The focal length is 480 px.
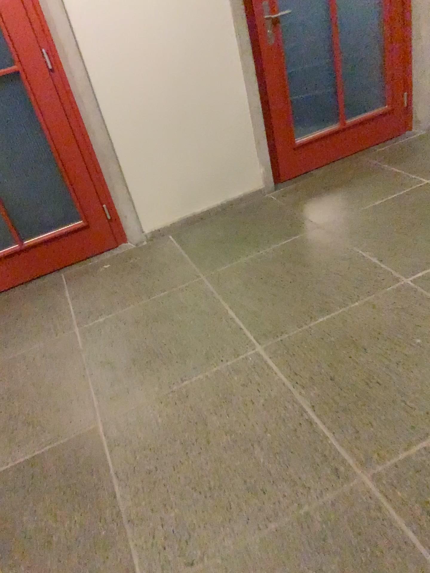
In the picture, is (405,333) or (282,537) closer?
(282,537)

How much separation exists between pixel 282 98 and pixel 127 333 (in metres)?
1.80

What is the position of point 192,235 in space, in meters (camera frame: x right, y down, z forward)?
(-0.13, -0.28, 2.93)

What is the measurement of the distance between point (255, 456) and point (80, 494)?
1.93ft

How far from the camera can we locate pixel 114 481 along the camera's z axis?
1.58 m

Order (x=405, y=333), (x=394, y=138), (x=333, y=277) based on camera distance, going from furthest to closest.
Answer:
(x=394, y=138) > (x=333, y=277) > (x=405, y=333)

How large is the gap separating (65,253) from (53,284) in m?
0.22

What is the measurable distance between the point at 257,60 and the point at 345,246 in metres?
1.28

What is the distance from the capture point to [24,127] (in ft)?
8.44

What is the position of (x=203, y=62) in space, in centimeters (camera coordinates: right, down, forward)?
(-6, -123, 269)

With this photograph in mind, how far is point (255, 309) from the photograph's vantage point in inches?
85.9

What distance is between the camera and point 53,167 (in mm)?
2740

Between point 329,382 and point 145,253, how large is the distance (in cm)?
153

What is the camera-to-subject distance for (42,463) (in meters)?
1.71

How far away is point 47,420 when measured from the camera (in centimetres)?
189

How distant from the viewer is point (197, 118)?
2.81 metres

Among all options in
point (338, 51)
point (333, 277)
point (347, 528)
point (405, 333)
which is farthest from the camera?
point (338, 51)

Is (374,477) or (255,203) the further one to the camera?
(255,203)

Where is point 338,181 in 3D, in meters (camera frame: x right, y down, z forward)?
(0.81, -0.64, 3.08)

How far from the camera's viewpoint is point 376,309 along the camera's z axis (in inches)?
78.2

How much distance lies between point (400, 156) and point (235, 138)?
115 centimetres

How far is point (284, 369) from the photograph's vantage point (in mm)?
1825

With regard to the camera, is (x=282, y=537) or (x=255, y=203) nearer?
(x=282, y=537)
